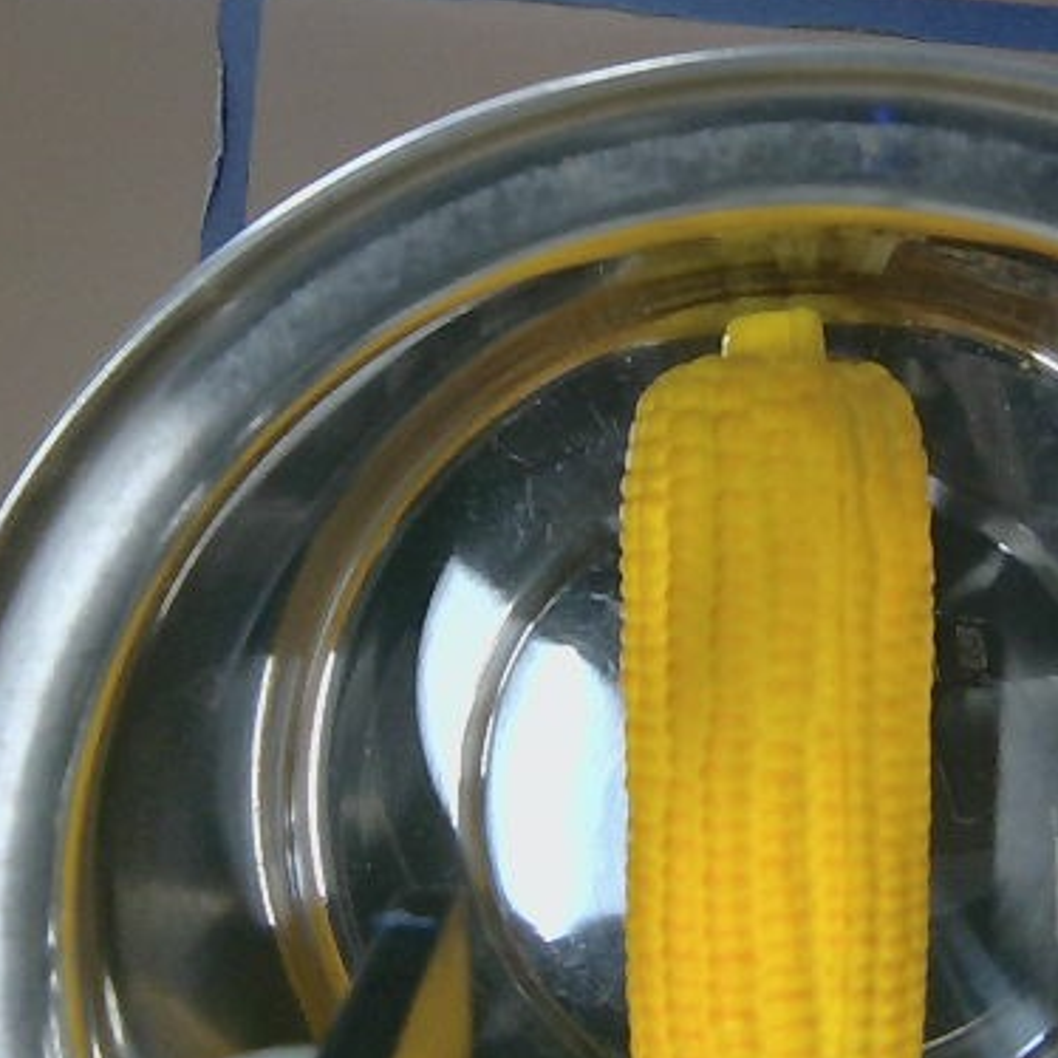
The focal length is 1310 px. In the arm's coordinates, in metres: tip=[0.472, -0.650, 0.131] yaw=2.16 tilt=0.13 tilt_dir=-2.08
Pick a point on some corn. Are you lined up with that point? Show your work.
Corn: at (776, 513)
Going straight down, the gripper lands at: (801, 846)
Offset right in the picture ≈ -0.002 m
Offset up in the picture ≈ 0.051 m
Picture right, in the arm's axes = (cos(yaw), sin(yaw)) = (cos(2.16), sin(2.16)) = (-0.556, 0.831)
Picture up, in the arm's axes = (-sin(yaw), cos(yaw)) = (-0.831, -0.556)
Move = offset right × picture right + offset up × picture up = -0.002 × (-0.556, 0.831) + 0.051 × (-0.831, -0.556) = (-0.041, -0.030) m
Target = tip + move = (0.472, -0.650) + (-0.041, -0.030) = (0.431, -0.680) m
Length of the move = √((-0.041)² + (-0.030)²) = 0.051 m
Lined up (within 0.02 m)? 0.051 ≥ 0.02, so no
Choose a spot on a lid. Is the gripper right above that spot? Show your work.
Lid: at (275, 674)
Going straight down, the gripper lands at: (801, 846)
Offset right in the picture ≈ -0.088 m
Offset up in the picture ≈ 0.025 m
Picture right, in the arm's axes = (cos(yaw), sin(yaw)) = (cos(2.16), sin(2.16)) = (-0.556, 0.831)
Picture up, in the arm's axes = (-sin(yaw), cos(yaw)) = (-0.831, -0.556)
Move = offset right × picture right + offset up × picture up = -0.088 × (-0.556, 0.831) + 0.025 × (-0.831, -0.556) = (0.028, -0.087) m
Target = tip + move = (0.472, -0.650) + (0.028, -0.087) = (0.500, -0.737) m
Length of the move = √(0.028² + (-0.087)²) = 0.091 m
Lined up (within 0.02 m)? 0.091 ≥ 0.02, so no
